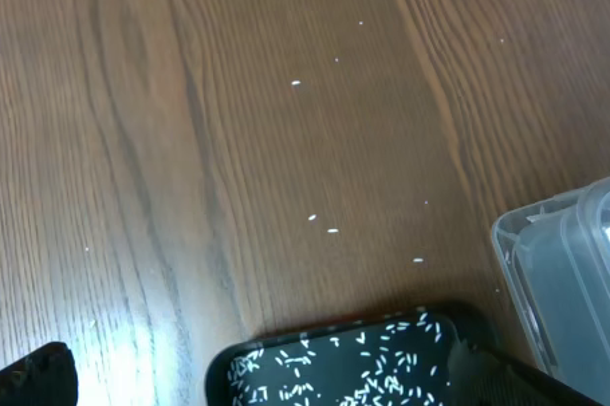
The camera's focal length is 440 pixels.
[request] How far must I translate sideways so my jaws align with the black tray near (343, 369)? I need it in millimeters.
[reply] Right by 61 mm
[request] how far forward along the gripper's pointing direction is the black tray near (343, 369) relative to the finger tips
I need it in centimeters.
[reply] 15.8 cm
